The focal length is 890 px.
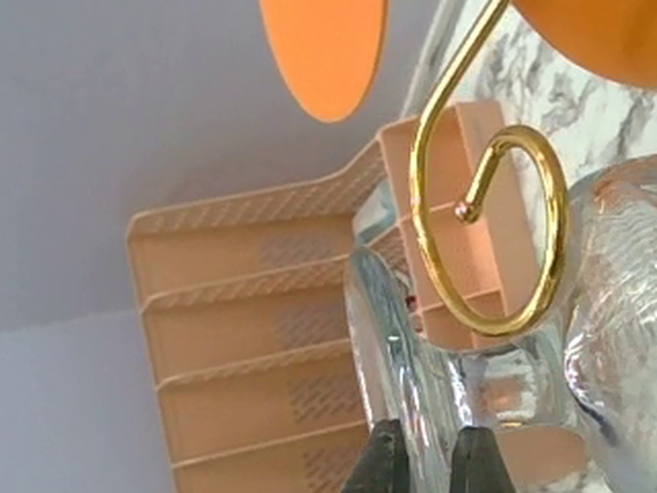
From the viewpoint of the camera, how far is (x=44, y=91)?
0.806m

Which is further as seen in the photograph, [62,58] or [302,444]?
[302,444]

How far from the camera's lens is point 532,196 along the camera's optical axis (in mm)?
746

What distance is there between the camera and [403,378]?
0.144 metres

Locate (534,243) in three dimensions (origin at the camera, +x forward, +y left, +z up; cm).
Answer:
(74.5, -17.6, 0.3)

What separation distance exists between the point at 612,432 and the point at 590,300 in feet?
0.074

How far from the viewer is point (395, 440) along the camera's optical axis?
13.3 cm

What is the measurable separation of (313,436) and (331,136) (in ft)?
1.043

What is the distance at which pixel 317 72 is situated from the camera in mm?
238

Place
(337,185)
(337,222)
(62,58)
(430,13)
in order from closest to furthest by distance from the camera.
(62,58), (430,13), (337,185), (337,222)

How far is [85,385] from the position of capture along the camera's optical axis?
39.79 inches

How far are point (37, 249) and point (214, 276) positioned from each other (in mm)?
174

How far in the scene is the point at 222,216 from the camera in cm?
95.5

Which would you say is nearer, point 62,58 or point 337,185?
point 62,58

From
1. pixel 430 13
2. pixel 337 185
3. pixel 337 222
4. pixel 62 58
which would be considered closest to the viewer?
pixel 62 58

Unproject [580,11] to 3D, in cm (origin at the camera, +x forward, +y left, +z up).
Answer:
(24.5, -7.0, 6.5)

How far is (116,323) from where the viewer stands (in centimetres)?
107.1

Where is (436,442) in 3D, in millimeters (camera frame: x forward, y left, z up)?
(136, -17, -30)

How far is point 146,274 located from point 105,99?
199 mm

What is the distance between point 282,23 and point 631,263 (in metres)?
0.145

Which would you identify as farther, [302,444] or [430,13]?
[302,444]

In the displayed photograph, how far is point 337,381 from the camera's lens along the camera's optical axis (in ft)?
3.242

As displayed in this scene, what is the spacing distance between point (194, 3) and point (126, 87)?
10.1 centimetres
